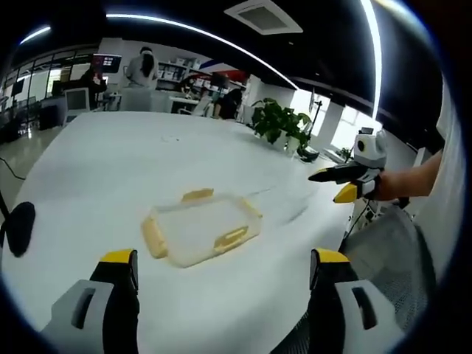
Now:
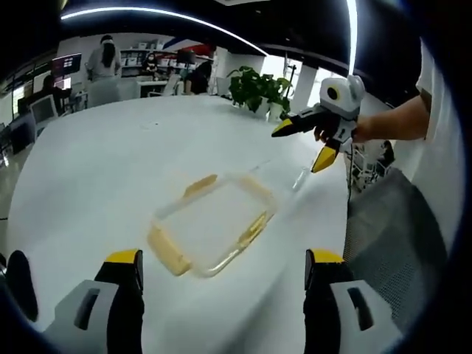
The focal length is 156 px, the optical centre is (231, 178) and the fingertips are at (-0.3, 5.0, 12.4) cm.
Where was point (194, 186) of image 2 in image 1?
[191, 194]
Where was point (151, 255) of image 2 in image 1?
[141, 238]
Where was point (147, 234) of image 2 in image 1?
[142, 221]
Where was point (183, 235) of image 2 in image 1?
[170, 229]
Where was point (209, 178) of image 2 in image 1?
[206, 190]
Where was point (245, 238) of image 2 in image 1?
[220, 244]
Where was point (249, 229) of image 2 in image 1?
[225, 236]
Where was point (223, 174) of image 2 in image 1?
[223, 192]
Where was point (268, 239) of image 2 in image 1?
[245, 252]
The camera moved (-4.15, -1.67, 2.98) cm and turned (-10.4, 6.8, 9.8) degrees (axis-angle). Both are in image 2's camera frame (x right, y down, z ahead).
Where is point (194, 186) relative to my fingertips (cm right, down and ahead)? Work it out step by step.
In image 1: (191, 194)
Lens distortion: small
Without the rotation = (191, 194) rotated by (10.4, -6.8, -9.8) degrees = (172, 174)
Shift in x = 172 - 194 = -22 px
Pixels from centre = 172 - 231 = -59 px
Depth = (focal length * move right - pixels from centre * move ahead) / shift = (156 * (-4.15) - (-59) * 2.98) / (-22) = (-647.4 - (-175.82)) / (-22) = -471.58 / (-22) = 21.4 cm
Right of the camera = (x - centre x) * depth / focal length = (194 - 231) * 21.4 / 156 = -5.1 cm
Down from the camera = (y - centre y) * depth / focal length = (186 - 178) * 21.4 / 156 = 1.1 cm
From the fingertips = (right, down, depth) - fingertips = (-5.1, 1.1, 21.4) - (-0.3, 5.0, 12.4) = (-4.8, -3.9, 9.0) cm
Between the fingers? no
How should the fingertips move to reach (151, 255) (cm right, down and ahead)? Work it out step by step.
In image 1: (141, 238)
Lens distortion: large, but it has little effect on this depth
Without the rotation = (141, 238) rotated by (10.4, -6.8, -9.8) degrees = (131, 226)
Shift in y = 226 - 255 = -29 px
Pixels from centre = 226 - 178 = 48 px
Depth = (focal length * move down - pixels from centre * move ahead) / shift = (156 * (-1.67) - 48 * 2.98) / (-29) = (-260.52 - 143.04) / (-29) = -403.56 / (-29) = 13.9 cm
Right of the camera: about -8.7 cm
Down from the camera: about 8.4 cm
From the fingertips = (right, down, depth) - fingertips = (-8.7, 8.4, 13.9) - (-0.3, 5.0, 12.4) = (-8.4, 3.4, 1.5) cm
Between the fingers? no
